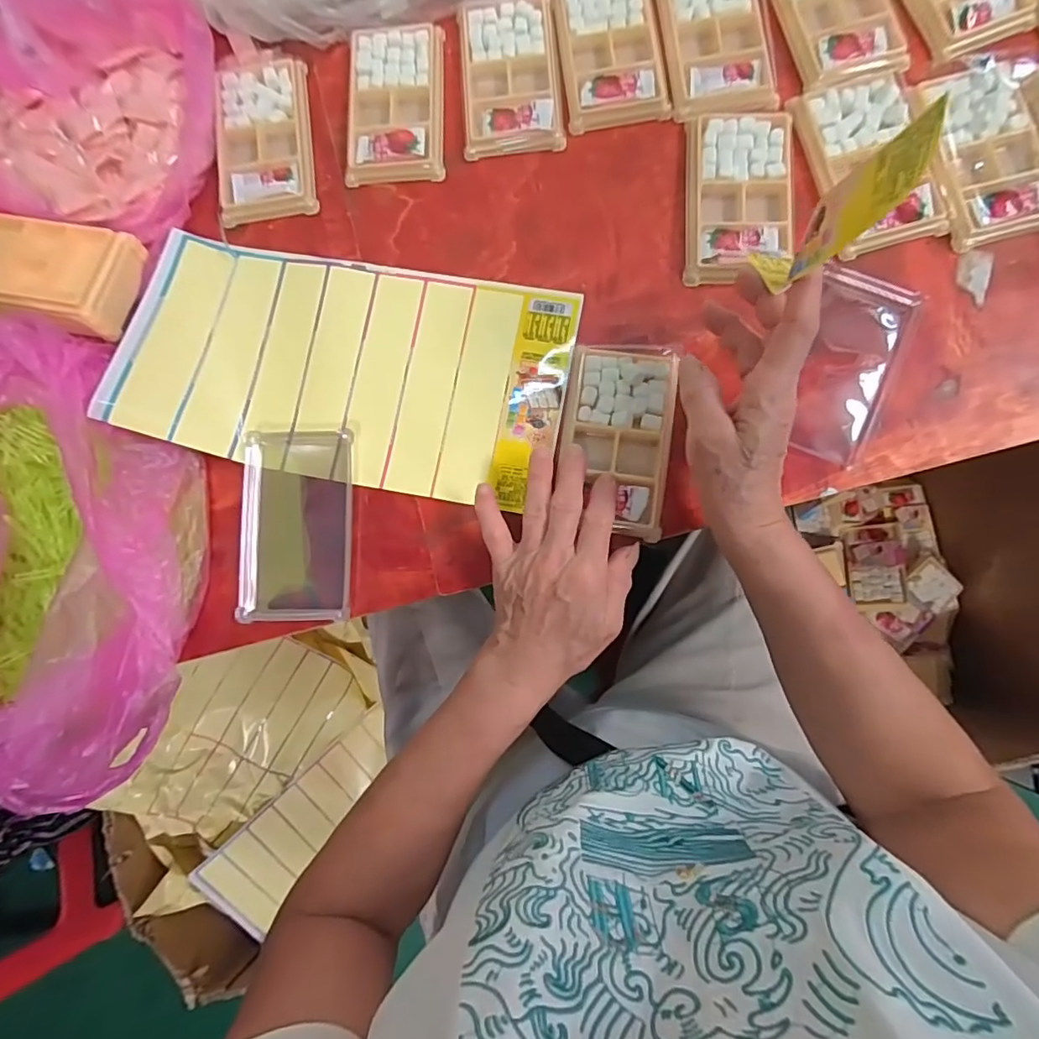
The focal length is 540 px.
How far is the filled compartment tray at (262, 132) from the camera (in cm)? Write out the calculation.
Opposite edges: (255, 57), (270, 219)
Real size ≈ 13.5 cm
Apparent size = sqrt((270 - 255)^2 + (219 - 57)^2) = 163 px
Depth = focal length * real size / apparent size = 540 * 13.5 / 163 = 44.7 cm
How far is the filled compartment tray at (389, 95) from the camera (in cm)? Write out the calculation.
Opposite edges: (392, 27), (394, 182)
Real size ≈ 12.8 cm
Apparent size = sqrt((394 - 392)^2 + (182 - 27)^2) = 155 px
Depth = focal length * real size / apparent size = 540 * 12.8 / 155 = 44.6 cm
